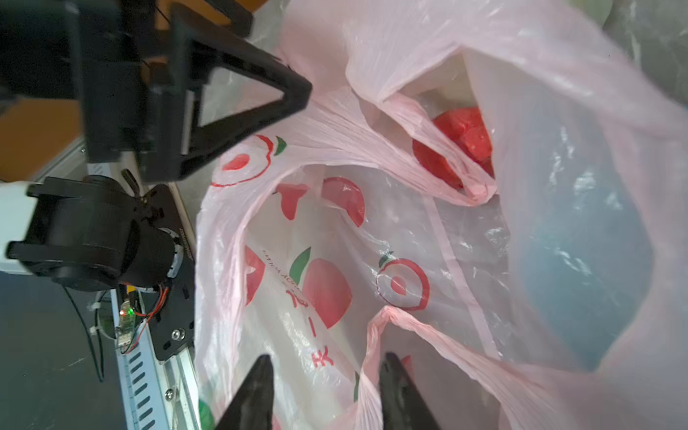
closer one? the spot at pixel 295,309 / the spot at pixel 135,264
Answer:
Depth-wise, of the spot at pixel 295,309 and the spot at pixel 135,264, the nearer is the spot at pixel 295,309.
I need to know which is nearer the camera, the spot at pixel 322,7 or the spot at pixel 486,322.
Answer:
Measured from the camera, the closer of the spot at pixel 322,7 and the spot at pixel 486,322 is the spot at pixel 322,7.
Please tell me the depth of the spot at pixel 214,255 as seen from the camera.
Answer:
The distance from the camera to the spot at pixel 214,255 comes out to 19.3 cm.
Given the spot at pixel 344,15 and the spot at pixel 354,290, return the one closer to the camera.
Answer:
In the depth comparison of the spot at pixel 344,15 and the spot at pixel 354,290, the closer one is the spot at pixel 344,15.
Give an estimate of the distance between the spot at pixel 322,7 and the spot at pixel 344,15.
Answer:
The distance separating the spot at pixel 322,7 and the spot at pixel 344,15 is roughly 1.6 cm.
